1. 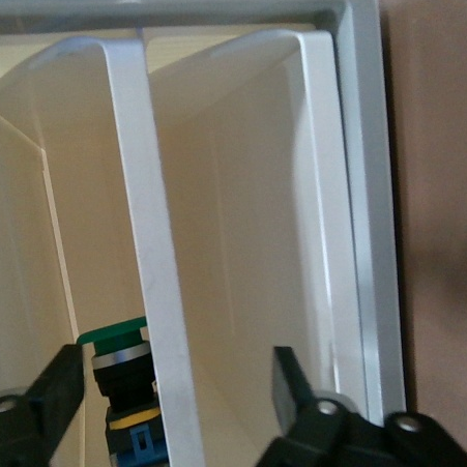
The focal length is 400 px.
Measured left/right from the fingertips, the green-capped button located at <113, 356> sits three centimetres to the left.
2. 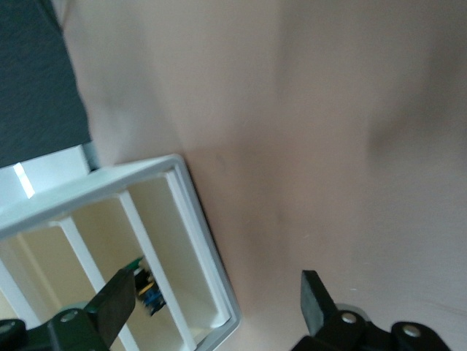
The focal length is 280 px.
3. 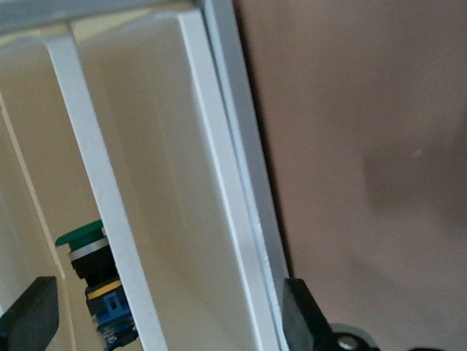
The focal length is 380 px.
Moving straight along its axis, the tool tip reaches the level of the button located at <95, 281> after eight centimetres.
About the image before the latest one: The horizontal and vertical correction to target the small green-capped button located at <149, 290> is eleven centimetres to the left and twelve centimetres down.
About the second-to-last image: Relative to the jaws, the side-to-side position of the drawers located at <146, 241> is ten centimetres to the left.
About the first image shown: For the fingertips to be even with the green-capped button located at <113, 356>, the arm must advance two centimetres.
